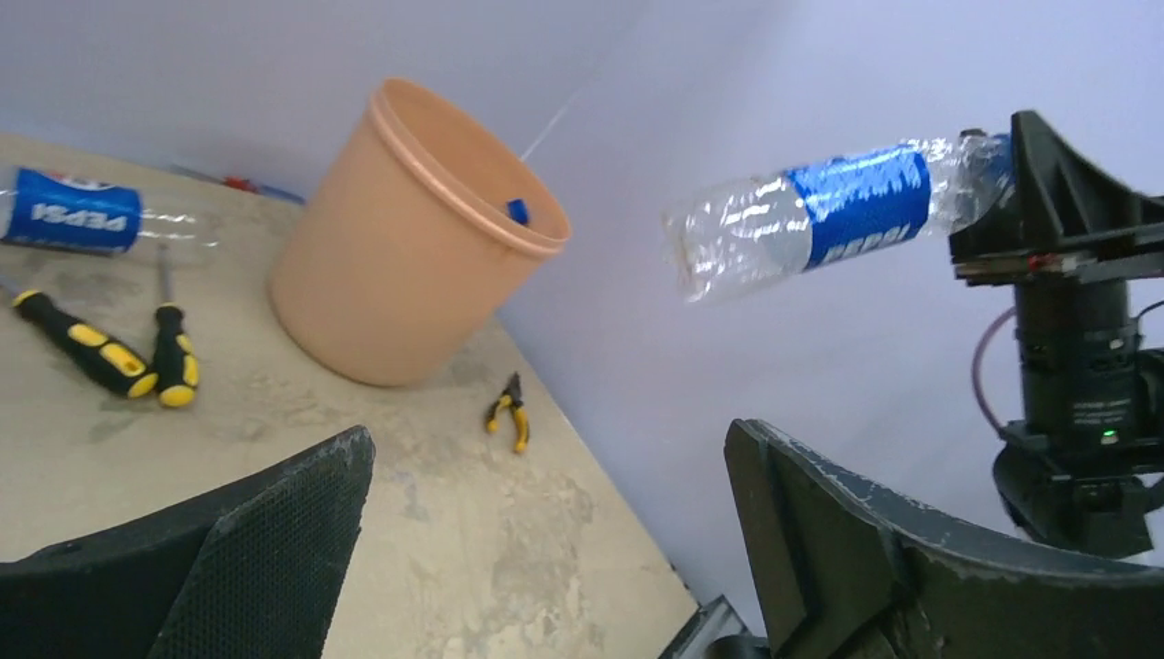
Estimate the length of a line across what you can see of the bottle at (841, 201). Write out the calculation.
Physical span ≈ 5.7 cm
Edge pixels: (829, 160), (857, 255)
Span in the image = √((857 − 829)² + (255 − 160)²) = 99 px
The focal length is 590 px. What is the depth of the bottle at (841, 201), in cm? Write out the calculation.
Distance from the camera = focal length × physical span / span in the image = 590 × 5.7 / 99 = 34.0 cm
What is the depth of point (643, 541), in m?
0.794
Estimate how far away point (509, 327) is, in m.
1.001
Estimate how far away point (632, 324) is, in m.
0.893
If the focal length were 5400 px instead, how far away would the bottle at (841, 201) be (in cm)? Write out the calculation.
Distance from the camera = focal length × physical span / span in the image = 5400 × 5.7 / 99 = 310.9 cm
